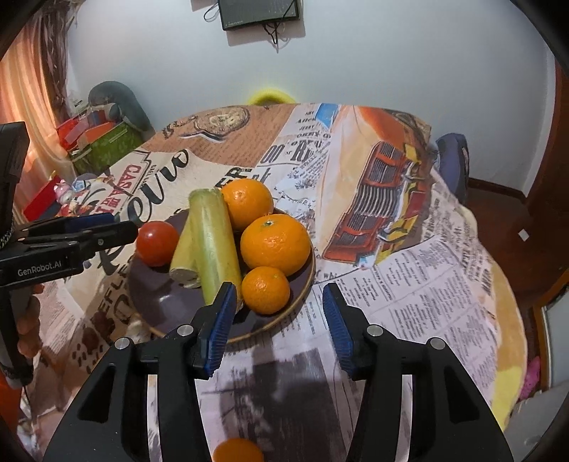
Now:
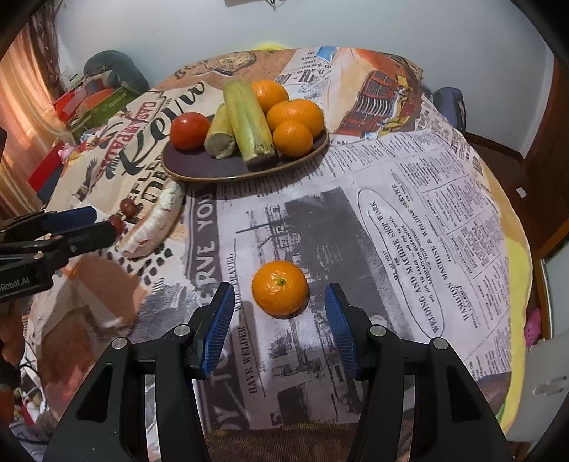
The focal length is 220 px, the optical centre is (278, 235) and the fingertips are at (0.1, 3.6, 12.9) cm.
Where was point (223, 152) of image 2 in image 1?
[191, 283]
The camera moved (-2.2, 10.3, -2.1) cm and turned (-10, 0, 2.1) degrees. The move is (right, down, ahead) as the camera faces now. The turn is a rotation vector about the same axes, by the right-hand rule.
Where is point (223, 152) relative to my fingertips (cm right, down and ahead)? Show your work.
In image 1: (191, 283)
Lens distortion: too large to triangulate
Depth ≈ 21.9 cm
Right of the camera ≈ -5.8 cm
Down from the camera ≈ -8.9 cm
Offset = (right, down, depth) − fingertips = (-5.8, -8.9, 21.9) − (0.1, 3.6, 12.9) = (-5.9, -12.5, 9.0) cm
Is that point where the fingertips would close? no
